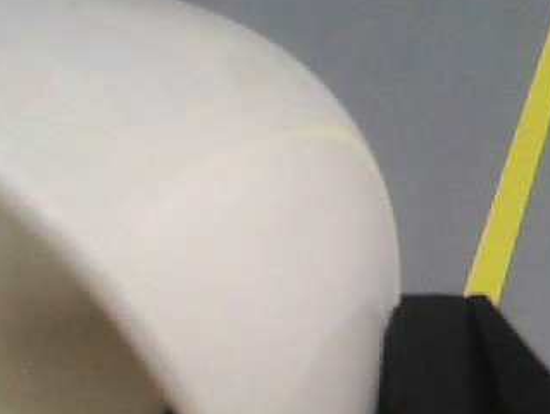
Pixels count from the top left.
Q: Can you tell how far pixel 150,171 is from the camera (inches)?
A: roughly 3.5 inches
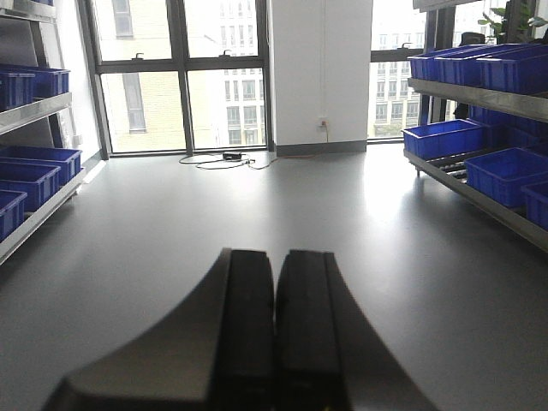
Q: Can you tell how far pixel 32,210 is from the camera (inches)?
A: roughly 85.3 inches
